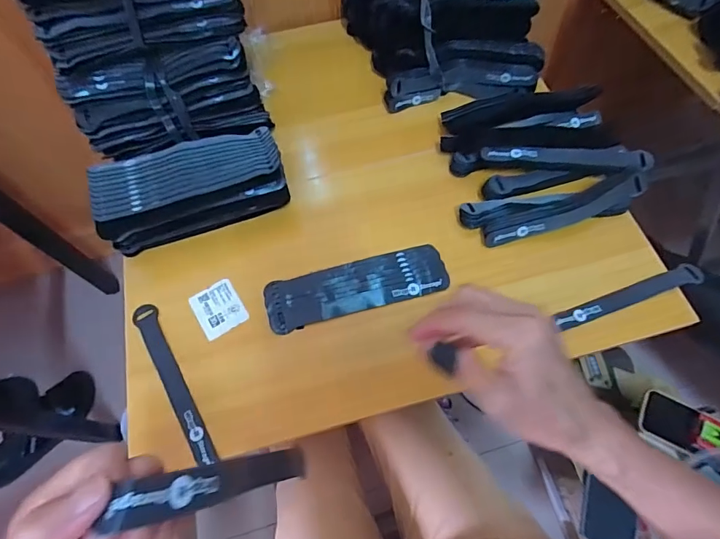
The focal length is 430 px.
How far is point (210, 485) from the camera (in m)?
0.243
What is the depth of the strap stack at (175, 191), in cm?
48.8
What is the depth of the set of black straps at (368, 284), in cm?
47.6
